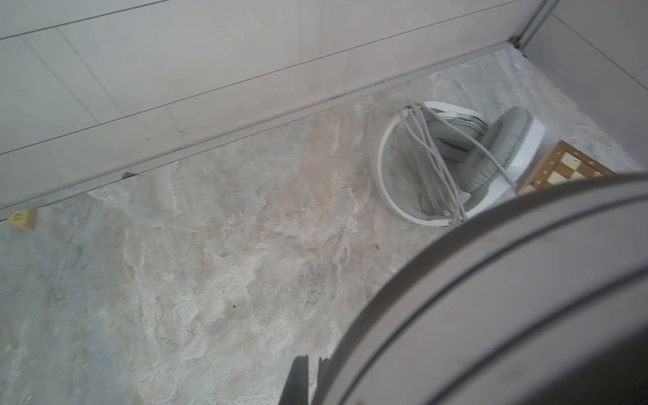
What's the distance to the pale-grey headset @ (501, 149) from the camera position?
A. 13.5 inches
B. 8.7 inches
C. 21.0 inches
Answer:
A.
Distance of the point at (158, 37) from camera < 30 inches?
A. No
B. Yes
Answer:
B.
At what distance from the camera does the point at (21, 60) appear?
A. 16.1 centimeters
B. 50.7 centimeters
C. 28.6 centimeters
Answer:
C.
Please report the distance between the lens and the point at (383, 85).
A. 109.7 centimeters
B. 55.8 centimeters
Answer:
B.
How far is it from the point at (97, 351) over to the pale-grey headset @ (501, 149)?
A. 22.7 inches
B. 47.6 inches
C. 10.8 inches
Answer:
A.
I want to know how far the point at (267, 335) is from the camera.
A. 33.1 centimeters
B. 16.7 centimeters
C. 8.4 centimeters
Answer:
A.
